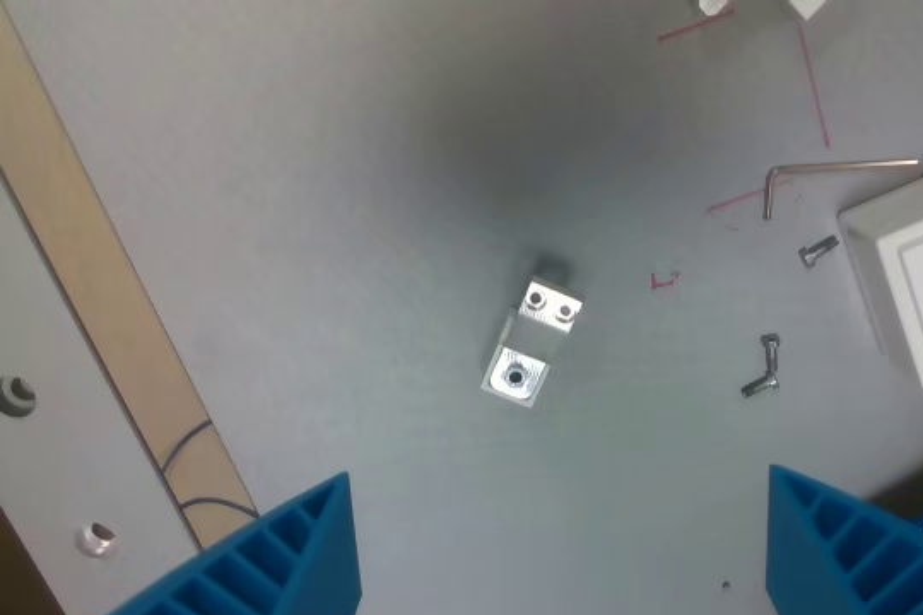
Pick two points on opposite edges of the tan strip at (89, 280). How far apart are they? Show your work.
Actual span ≈ 2.4 cm
Edges: (63, 294), (129, 261)
Apparent span = √((129 − 63)² + (294 − 261)²) = 74 px
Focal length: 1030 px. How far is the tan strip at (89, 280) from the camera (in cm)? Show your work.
Depth = focal length × actual span ÷ apparent span = 1030 × 2.4 ÷ 74 = 33.4 cm
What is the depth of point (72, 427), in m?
0.34
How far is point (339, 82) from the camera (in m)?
0.30
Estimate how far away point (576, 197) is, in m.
0.32
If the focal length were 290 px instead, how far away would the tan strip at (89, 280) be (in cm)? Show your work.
Depth = focal length × actual span ÷ apparent span = 290 × 2.4 ÷ 74 = 9.4 cm
